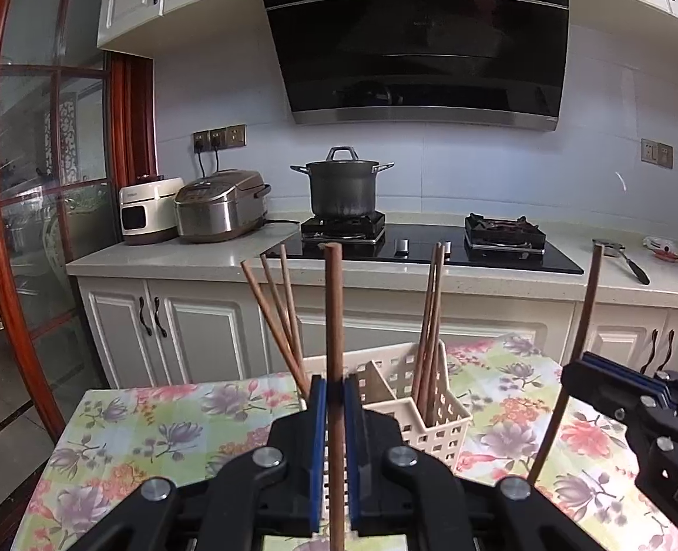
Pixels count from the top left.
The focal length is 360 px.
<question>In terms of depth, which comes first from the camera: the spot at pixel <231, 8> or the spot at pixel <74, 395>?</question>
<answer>The spot at pixel <231, 8>.</answer>
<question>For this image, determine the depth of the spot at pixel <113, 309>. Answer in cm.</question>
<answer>103.6 centimetres.</answer>
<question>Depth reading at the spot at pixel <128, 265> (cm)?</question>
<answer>94.4 centimetres.</answer>
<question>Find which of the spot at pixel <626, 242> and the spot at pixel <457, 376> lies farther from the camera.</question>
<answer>The spot at pixel <626, 242>.</answer>
